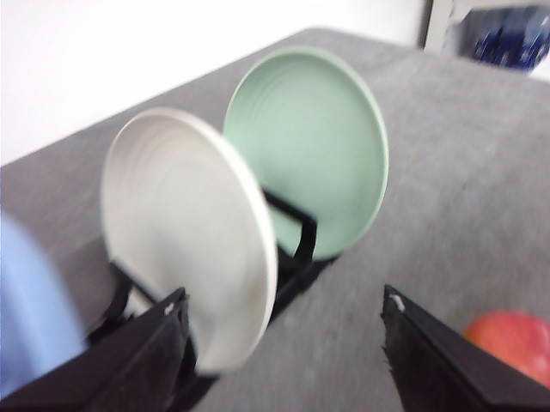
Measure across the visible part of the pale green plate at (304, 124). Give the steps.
Physical size ≈ 19.0 cm
Edge pixels: (260, 63), (374, 217)
Size in the image = √((374 − 260)² + (217 − 63)²) = 192 px
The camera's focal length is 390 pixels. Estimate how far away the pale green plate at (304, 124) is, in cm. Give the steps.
Depth = focal length × physical size / size in the image = 390 × 19.0 / 192 = 38.6 cm
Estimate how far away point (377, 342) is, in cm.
35.2
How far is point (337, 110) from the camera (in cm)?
37.1
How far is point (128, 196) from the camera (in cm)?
35.9
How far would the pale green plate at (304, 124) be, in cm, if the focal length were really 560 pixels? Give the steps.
Depth = focal length × physical size / size in the image = 560 × 19.0 / 192 = 55.4 cm
